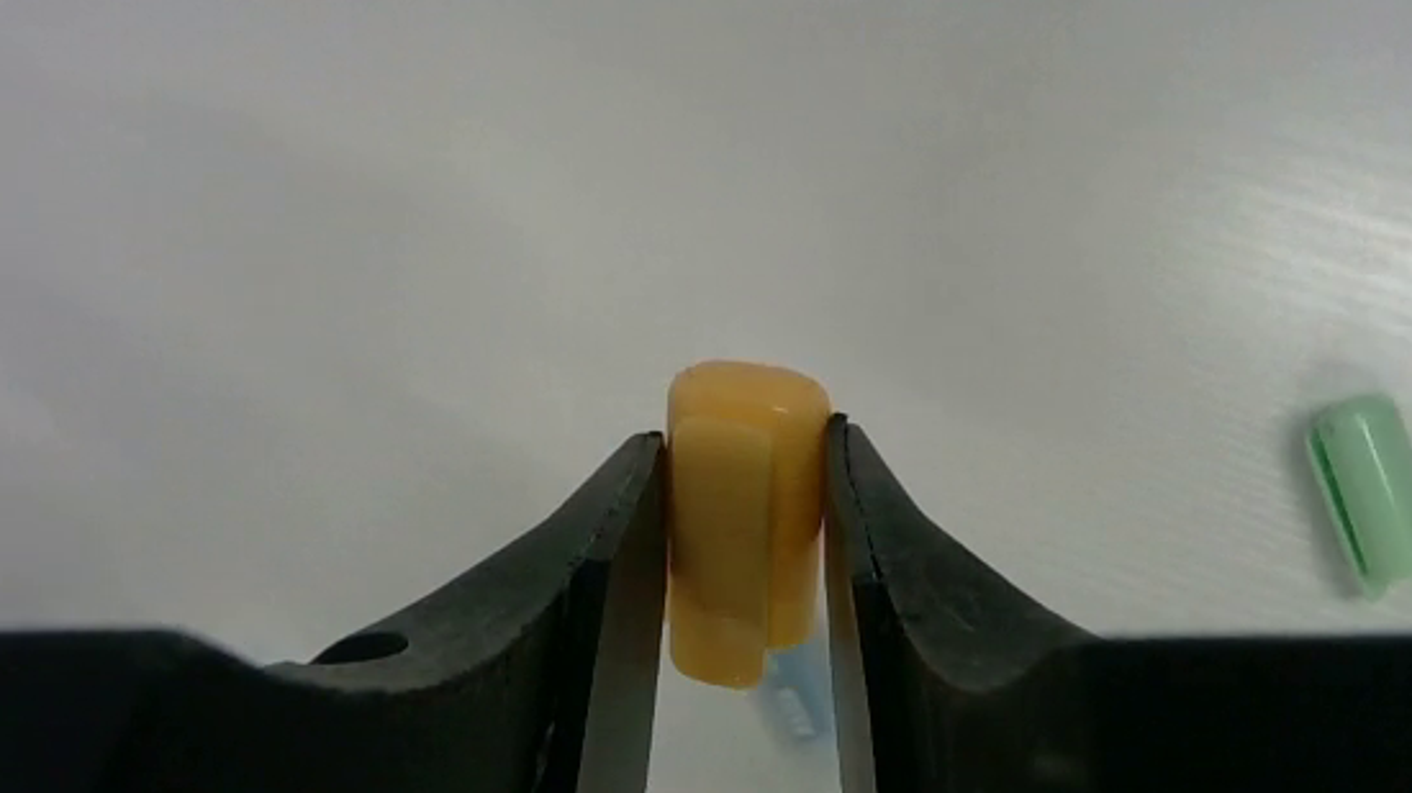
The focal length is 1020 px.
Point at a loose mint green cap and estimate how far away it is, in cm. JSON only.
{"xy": [1377, 491], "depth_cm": 21.9}
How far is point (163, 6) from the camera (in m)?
0.38
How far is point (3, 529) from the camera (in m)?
0.38
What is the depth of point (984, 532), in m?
0.26
